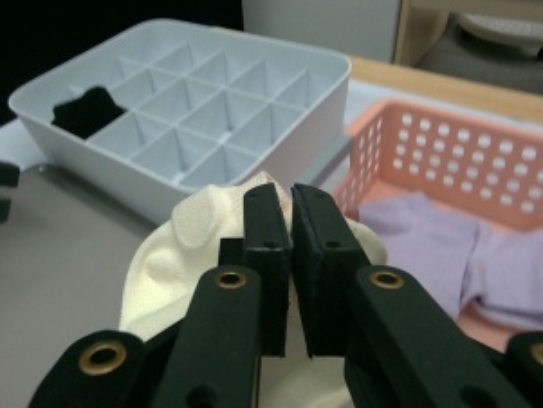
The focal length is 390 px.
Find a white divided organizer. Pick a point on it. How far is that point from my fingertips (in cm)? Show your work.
Where the fingertips would meet: at (280, 221), depth ≈ 11.2 cm
White divided organizer: at (230, 96), depth ≈ 42.6 cm
Ahead = object depth - fingertip depth = 42.6 - 11.2 = 31.4 cm
Right of the fingertips ≈ -2.9 cm
Down from the fingertips ≈ -11.3 cm
Total distance = sqrt(ahead^2 + right^2 + down^2) = sqrt(31.4^2 + (-2.9)^2 + (-11.3)^2) = 33.5 cm
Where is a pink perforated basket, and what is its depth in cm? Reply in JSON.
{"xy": [527, 177], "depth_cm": 28.9}
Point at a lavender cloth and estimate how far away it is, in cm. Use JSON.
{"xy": [482, 268], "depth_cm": 27.3}
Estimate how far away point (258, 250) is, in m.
0.08
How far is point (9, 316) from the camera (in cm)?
31.1
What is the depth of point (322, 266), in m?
0.08
